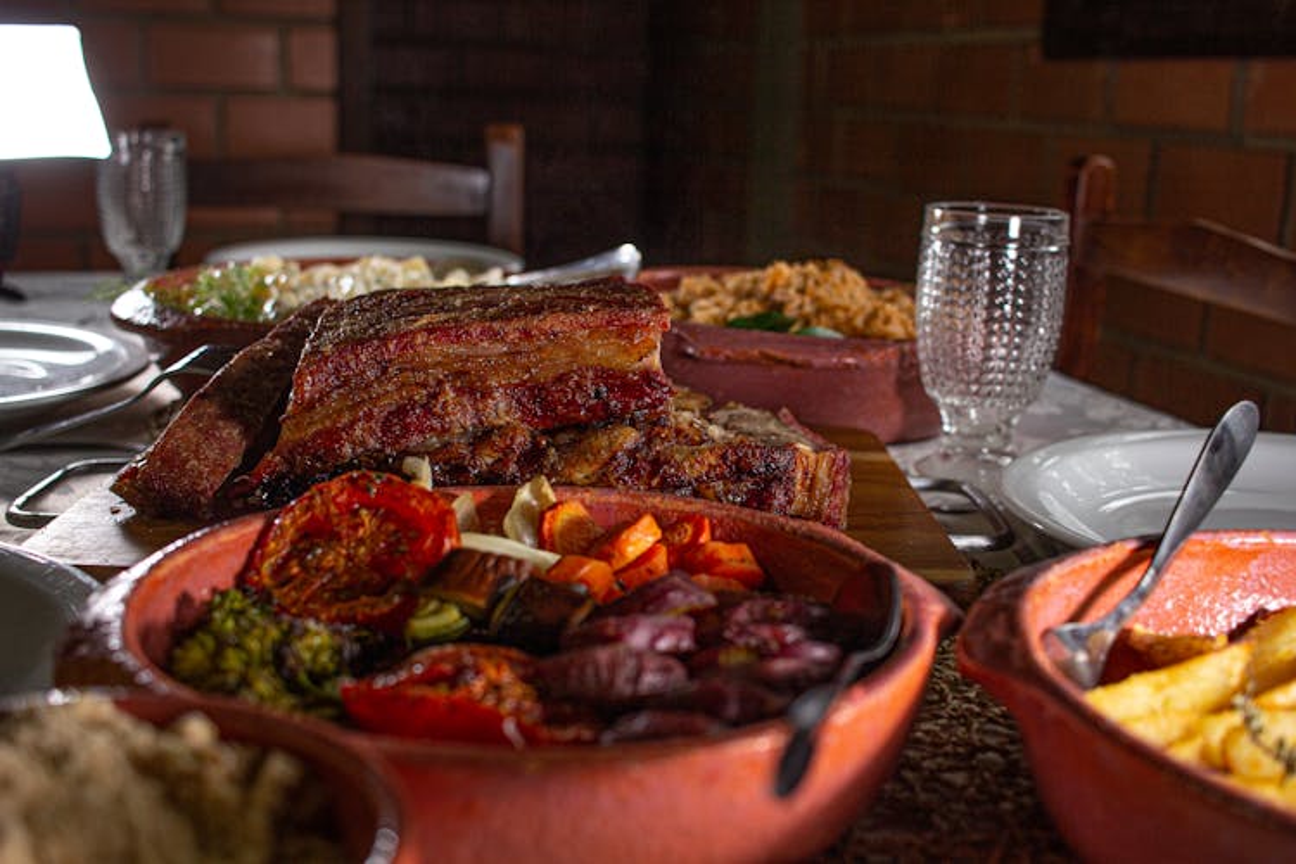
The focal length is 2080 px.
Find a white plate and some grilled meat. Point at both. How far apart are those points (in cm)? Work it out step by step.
White plate: pixel (370, 249), depth ~ 187.9 cm
Grilled meat: pixel (470, 368), depth ~ 101.5 cm
Difference in the image plane ~ 21.1 cm
Depth difference = 187.9 - 101.5 = 86.4 cm
Total distance = sqrt(difference in the image plane**2 + depth difference**2) = sqrt(21.1**2 + 86.4**2) = 88.9 cm
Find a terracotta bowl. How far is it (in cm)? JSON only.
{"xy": [800, 370], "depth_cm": 122.1}
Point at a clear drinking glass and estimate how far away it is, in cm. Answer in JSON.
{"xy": [985, 324], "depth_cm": 118.3}
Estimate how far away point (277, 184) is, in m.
2.052
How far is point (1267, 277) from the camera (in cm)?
143.1
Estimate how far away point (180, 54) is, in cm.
240.5
